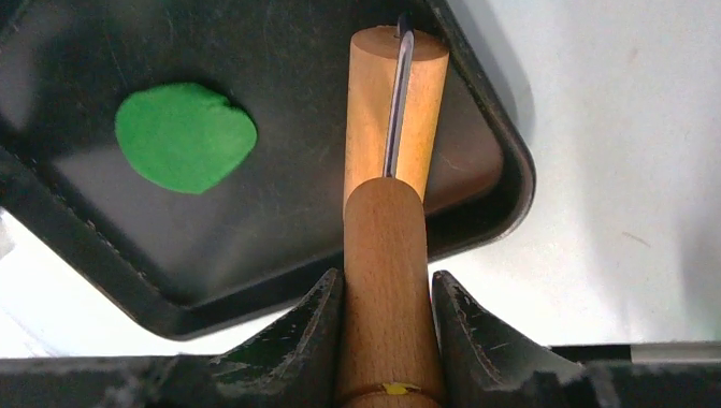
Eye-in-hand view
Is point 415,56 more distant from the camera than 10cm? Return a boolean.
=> True
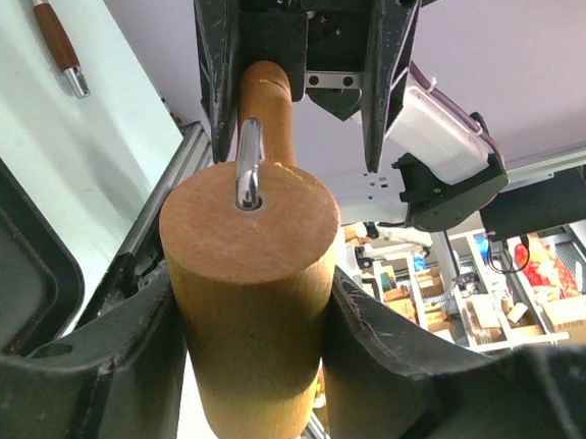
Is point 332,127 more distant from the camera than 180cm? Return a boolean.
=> False
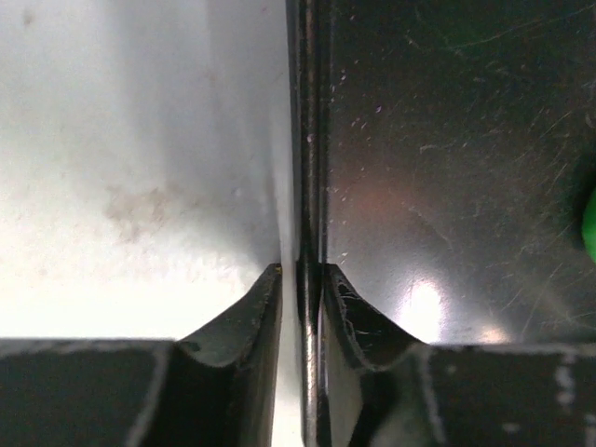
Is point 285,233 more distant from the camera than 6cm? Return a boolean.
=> True
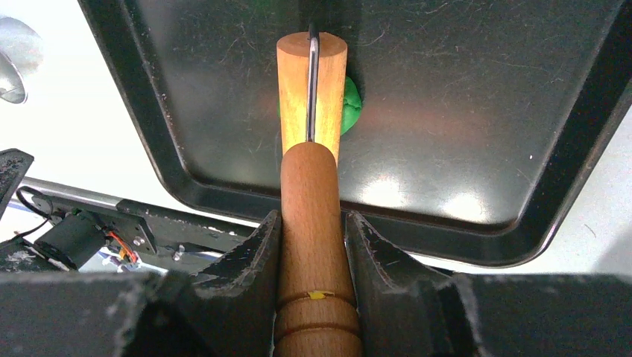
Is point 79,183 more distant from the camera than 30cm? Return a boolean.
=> True
